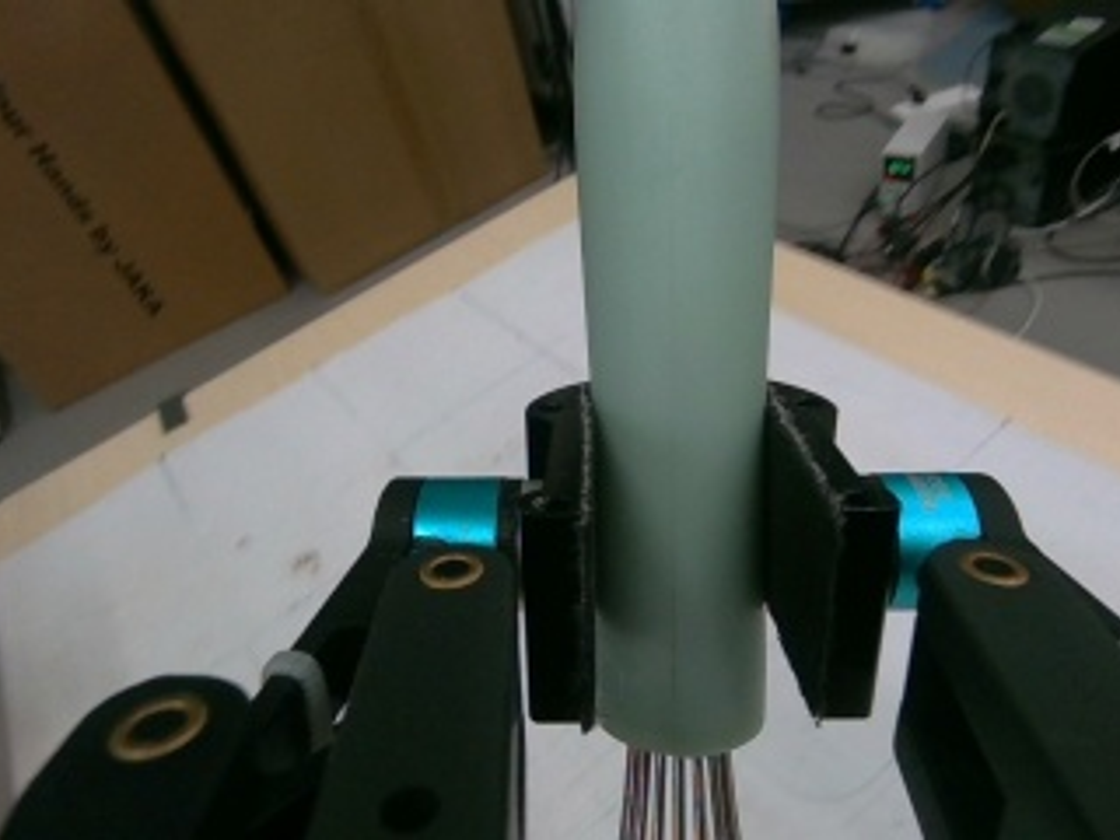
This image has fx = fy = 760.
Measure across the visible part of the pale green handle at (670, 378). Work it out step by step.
Actual size ~ 2.1 cm
Edges: (593, 378), (764, 378)
Size in the image = 764 - 593 = 171 px
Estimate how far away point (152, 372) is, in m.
1.911
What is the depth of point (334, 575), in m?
0.431
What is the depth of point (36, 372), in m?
1.792
